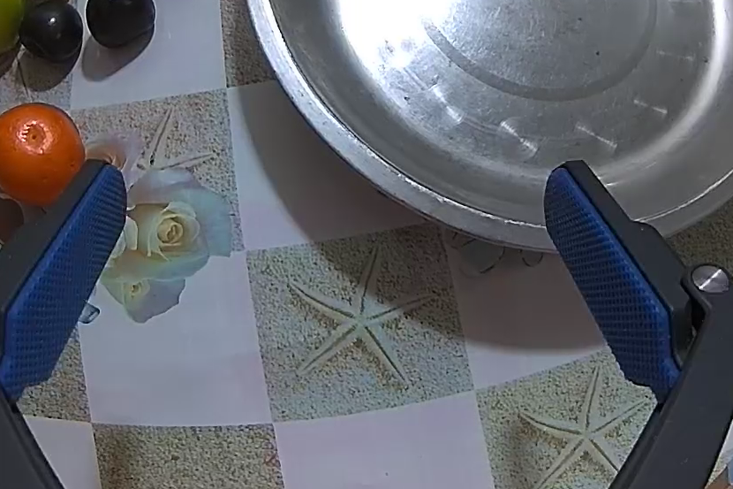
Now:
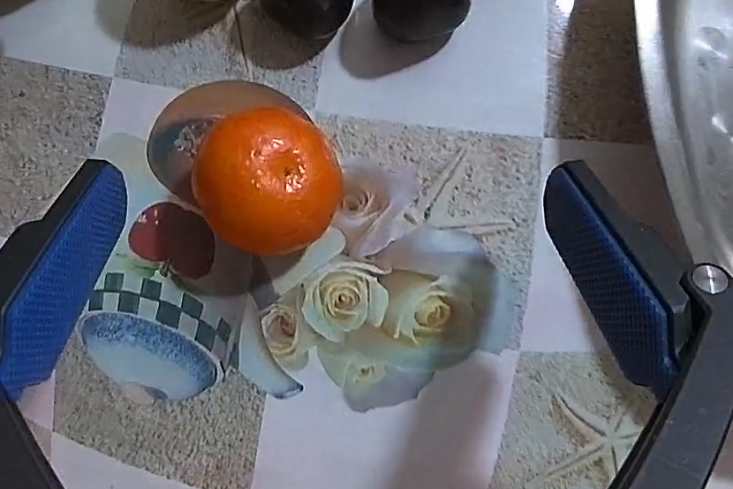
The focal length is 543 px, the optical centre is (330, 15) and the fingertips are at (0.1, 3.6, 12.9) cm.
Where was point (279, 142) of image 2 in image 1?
[31, 122]
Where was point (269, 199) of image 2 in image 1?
[27, 159]
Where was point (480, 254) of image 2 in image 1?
[194, 180]
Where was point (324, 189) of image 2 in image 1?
[63, 146]
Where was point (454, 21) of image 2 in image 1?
[145, 23]
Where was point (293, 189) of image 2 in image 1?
[42, 149]
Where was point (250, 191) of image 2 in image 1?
[14, 157]
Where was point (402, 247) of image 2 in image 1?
[139, 187]
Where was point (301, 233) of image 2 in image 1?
[52, 177]
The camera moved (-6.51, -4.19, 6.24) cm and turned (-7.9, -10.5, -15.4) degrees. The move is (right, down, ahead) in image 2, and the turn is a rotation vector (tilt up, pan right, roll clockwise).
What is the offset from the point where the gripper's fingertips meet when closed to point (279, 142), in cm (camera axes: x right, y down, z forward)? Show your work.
Same point in image 1: (31, 122)
Lens distortion: noticeable, but triangulation still works here
Without the rotation = (31, 122) rotated by (7.9, 10.5, 15.4) degrees = (145, -22)
Parallax in y = -22 - 142 = -164 px
Pixels from centre = -22 - 15 = -37 px
Depth = (focal length × move down - pixels from centre × move ahead) / parallax = (543 × (-4.19) - (-37) × 6.24) / (-164) = (-2275.17 - (-230.88)) / (-164) = -2044.29 / (-164) = 12.5 cm
Right of the camera = (x - centre x) × depth / focal length = (279 - 330) × 12.5 / 543 = -1.2 cm
Down from the camera = (y - centre y) × depth / focal length = (142 - 15) × 12.5 / 543 = 2.9 cm
Offset = (right, down, depth) - fingertips = (-1.2, 2.9, 12.5) - (0.1, 3.6, 12.9) = (-1.3, -0.7, -0.4) cm
If I closed now, would that point be between the fingertips? yes
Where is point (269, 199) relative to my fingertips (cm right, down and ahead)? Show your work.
Same point in image 1: (27, 159)
Lens distortion: noticeable, but triangulation still works here
Without the rotation = (27, 159) rotated by (7.9, 10.5, 15.4) degrees = (135, 9)
Parallax in y = 9 - 199 = -190 px
Pixels from centre = 9 - 15 = -6 px
Depth = (focal length × move down - pixels from centre × move ahead) / parallax = (543 × (-4.19) - (-6) × 6.24) / (-190) = (-2275.17 - (-37.44)) / (-190) = -2237.73 / (-190) = 11.8 cm
Right of the camera ≈ -1.4 cm
Down from the camera ≈ 4.2 cm
Offset = (right, down, depth) - fingertips = (-1.4, 4.2, 11.8) - (0.1, 3.6, 12.9) = (-1.5, 0.6, -1.1) cm
If I closed now, would that point be between the fingertips? yes
